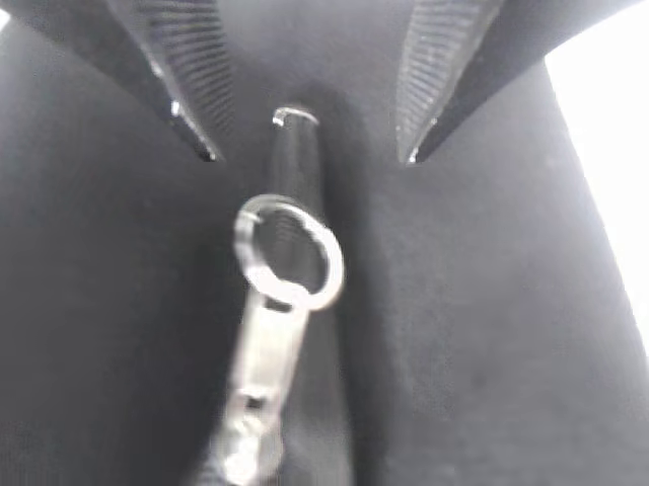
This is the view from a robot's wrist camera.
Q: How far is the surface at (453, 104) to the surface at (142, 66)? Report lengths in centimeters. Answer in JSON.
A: {"value_cm": 5.2}
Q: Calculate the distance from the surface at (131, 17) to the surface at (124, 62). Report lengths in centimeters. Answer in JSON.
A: {"value_cm": 1.3}
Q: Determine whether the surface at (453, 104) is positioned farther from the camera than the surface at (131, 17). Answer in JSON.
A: {"value": true}
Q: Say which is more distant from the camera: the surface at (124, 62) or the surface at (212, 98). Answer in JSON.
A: {"value": "surface at (212, 98)"}
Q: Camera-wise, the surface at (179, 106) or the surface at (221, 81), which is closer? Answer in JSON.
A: {"value": "surface at (179, 106)"}
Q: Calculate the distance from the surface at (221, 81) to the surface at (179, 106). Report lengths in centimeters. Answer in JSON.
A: {"value_cm": 2.4}
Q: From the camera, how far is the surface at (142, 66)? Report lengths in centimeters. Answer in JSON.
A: {"value_cm": 7.8}
